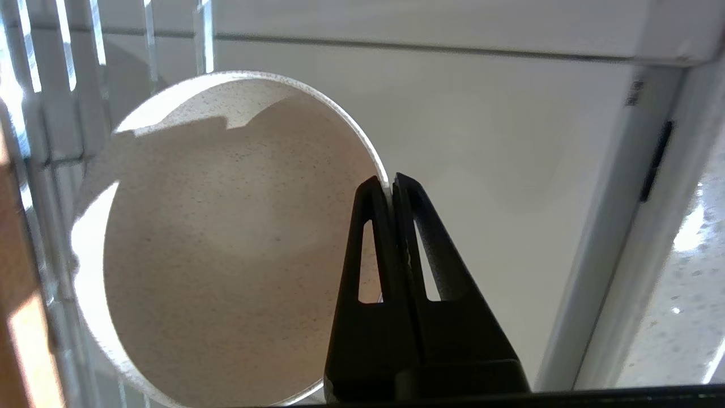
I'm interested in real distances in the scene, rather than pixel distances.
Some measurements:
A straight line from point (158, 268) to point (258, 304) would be 4.9 cm long.
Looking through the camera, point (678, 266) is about 19.5 cm away.
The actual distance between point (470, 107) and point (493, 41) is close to 3.8 cm.
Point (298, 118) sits 16.2 cm from the camera.
